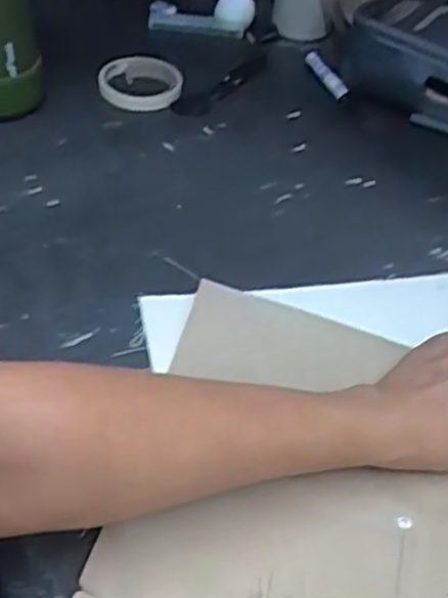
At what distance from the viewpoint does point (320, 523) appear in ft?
1.298

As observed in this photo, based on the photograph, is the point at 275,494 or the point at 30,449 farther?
the point at 275,494

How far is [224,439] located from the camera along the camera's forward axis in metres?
0.338

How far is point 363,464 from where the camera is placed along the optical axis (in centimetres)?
39.9

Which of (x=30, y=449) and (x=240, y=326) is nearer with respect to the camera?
(x=30, y=449)

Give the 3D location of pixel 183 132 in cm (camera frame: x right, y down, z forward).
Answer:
(-4.1, -16.3, 70.9)

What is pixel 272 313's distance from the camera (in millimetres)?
484

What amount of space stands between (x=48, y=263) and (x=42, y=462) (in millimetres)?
296

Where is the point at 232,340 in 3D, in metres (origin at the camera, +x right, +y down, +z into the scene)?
(0.006, 0.029, 0.481)

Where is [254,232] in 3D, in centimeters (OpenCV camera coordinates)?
(2.5, -5.5, 60.2)

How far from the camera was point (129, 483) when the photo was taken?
0.318m

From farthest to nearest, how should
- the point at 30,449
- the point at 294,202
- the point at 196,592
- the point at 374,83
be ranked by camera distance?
the point at 374,83 > the point at 294,202 > the point at 196,592 > the point at 30,449

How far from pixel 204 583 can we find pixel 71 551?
77mm

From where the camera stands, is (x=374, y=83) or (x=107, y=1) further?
(x=107, y=1)

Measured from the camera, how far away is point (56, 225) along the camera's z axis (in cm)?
59.0

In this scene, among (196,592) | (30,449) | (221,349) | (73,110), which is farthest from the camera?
(73,110)

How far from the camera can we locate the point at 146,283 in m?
0.540

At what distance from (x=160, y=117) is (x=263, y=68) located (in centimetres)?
16.9

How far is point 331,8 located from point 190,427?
0.776 m

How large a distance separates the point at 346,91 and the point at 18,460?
65.9 centimetres

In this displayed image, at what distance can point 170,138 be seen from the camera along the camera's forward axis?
2.286 ft

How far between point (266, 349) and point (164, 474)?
17.0 centimetres

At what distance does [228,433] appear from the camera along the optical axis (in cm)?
33.9
